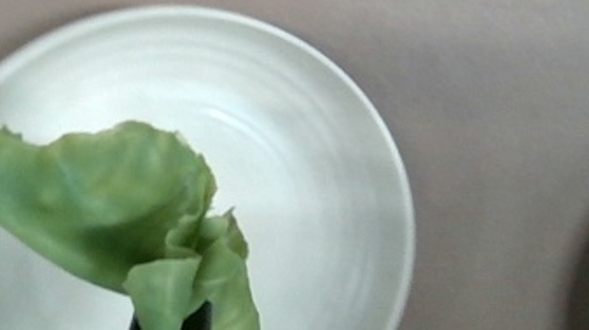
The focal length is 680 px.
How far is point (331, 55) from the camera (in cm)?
28.6
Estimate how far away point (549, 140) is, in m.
0.31
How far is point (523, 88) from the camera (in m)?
0.31
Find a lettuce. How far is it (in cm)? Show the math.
Location: (110, 205)
Opposite edges: (75, 274), (185, 143)
Span in the image = sqrt((185 - 75)^2 + (274 - 143)^2) = 171 px
Actual span: about 4.0 cm
Depth = focal length * actual span / span in the image = 680 * 4.0 / 171 = 15.9 cm
